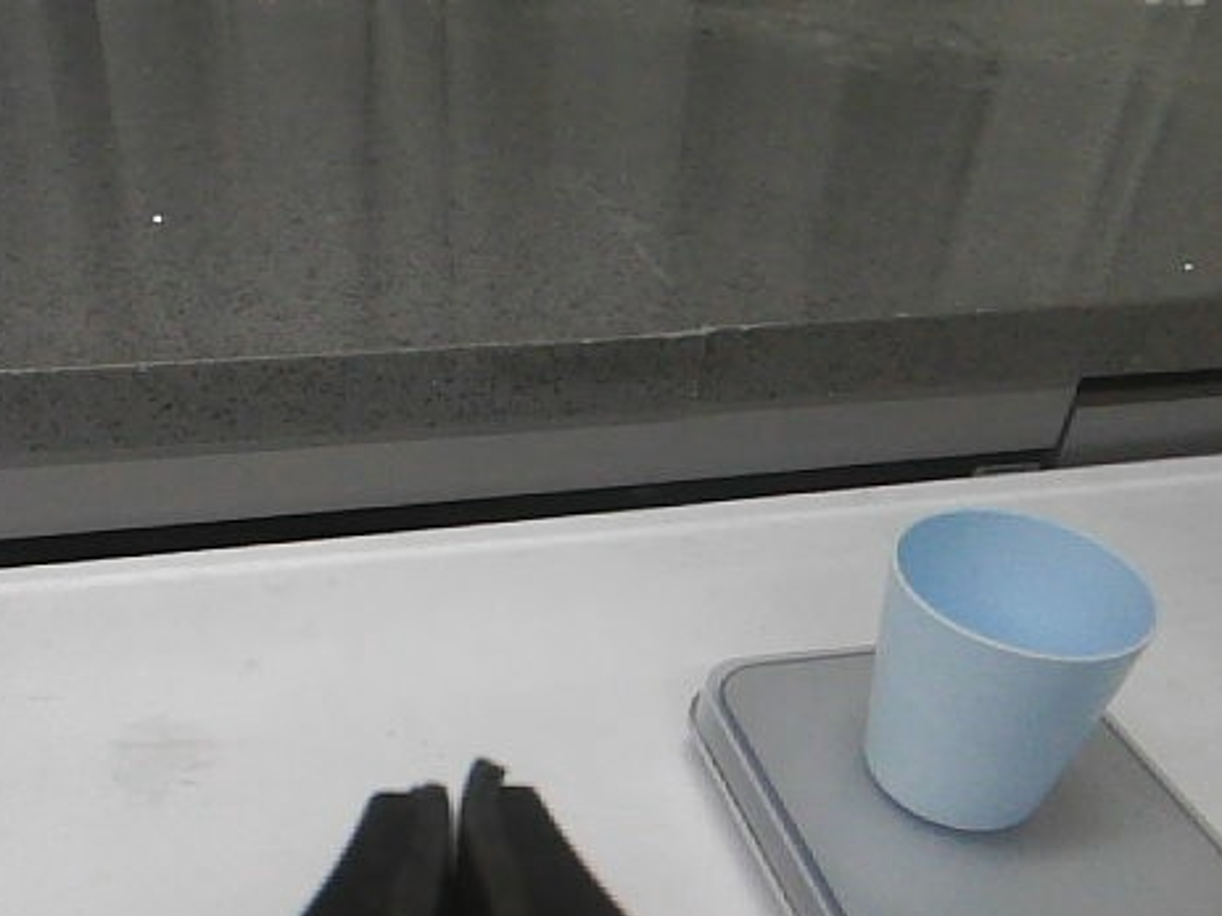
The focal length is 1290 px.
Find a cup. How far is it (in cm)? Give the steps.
Pixel: (991, 685)
Edges: (894, 797), (1063, 526)
Size in pixels = √((1063 - 894)² + (797 - 526)²) = 319 px
Real size ≈ 10.0 cm
Distance from the camera = focal length × real size / size in pixels = 1290 × 10.0 / 319 = 40.4 cm
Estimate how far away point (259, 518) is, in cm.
60.4
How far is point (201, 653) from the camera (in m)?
0.53
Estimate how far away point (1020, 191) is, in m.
0.74
